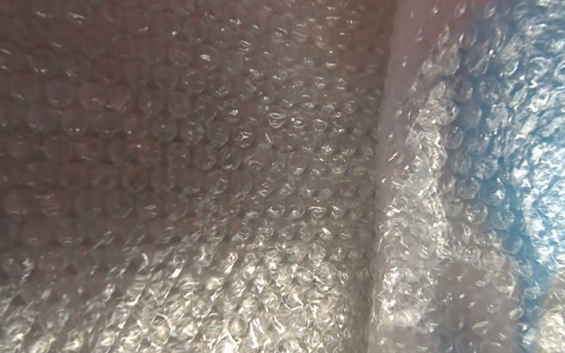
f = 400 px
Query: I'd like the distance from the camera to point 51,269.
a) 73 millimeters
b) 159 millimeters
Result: b
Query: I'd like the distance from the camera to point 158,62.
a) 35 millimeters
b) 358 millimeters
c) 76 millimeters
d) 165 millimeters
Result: d
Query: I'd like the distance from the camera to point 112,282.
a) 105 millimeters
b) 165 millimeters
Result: b
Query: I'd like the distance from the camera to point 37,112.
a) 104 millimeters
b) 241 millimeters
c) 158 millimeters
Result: c
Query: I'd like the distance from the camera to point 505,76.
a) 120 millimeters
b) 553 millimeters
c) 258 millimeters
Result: a
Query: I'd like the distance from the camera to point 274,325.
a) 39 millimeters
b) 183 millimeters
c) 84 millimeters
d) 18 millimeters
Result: b
